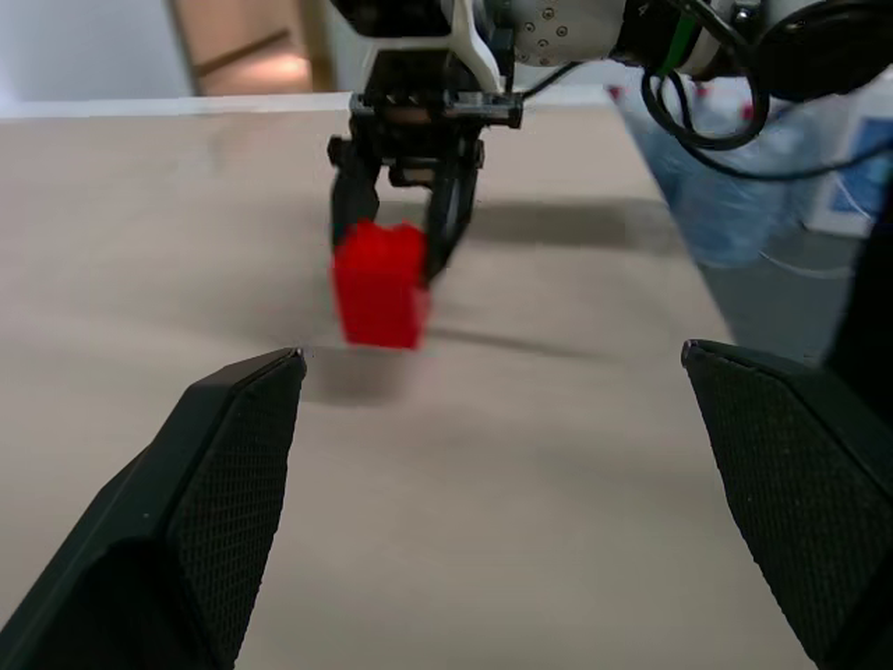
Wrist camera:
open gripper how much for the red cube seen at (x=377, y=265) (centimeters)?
around 3.3 centimetres
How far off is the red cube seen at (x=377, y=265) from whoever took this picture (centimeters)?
around 20.7 centimetres
